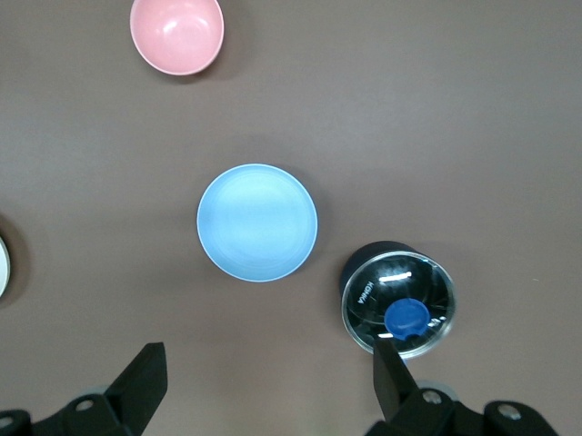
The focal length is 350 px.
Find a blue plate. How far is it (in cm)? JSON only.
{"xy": [257, 215], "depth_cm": 60.3}
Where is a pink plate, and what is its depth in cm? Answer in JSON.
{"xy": [176, 34], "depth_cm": 55.5}
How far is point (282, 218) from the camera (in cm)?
60.3
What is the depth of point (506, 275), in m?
0.60
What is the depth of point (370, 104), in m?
0.57
